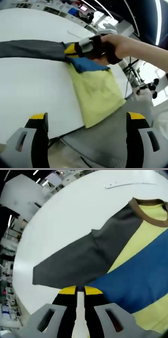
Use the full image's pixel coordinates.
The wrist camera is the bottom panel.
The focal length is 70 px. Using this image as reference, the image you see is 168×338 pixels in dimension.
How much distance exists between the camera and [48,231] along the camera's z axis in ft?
1.05

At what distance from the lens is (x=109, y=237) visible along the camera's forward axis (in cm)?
14.4

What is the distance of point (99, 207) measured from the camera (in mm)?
194

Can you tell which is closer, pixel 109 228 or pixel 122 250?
pixel 122 250

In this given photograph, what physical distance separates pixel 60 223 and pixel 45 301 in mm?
308

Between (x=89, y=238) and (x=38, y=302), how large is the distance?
324mm

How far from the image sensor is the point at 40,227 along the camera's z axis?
1.373 ft

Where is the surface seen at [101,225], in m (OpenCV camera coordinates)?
(0.043, -0.072, 0.173)

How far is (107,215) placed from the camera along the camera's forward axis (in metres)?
0.17

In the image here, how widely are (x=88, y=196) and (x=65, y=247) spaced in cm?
24.0

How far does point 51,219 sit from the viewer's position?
36.0 centimetres

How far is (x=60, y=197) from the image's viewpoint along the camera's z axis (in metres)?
0.46

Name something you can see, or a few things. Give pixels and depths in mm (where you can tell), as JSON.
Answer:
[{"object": "grey sleeve", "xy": [84, 261], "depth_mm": 162}, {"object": "thin white strip", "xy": [130, 184]}, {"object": "blue sleeve", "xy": [144, 268]}]

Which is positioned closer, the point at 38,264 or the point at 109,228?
the point at 109,228

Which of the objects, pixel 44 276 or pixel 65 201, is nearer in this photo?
pixel 44 276

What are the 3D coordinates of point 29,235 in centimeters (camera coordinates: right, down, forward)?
(-55.3, -19.3, 59.0)

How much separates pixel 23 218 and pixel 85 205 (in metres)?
3.01

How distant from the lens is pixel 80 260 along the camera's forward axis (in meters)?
0.17
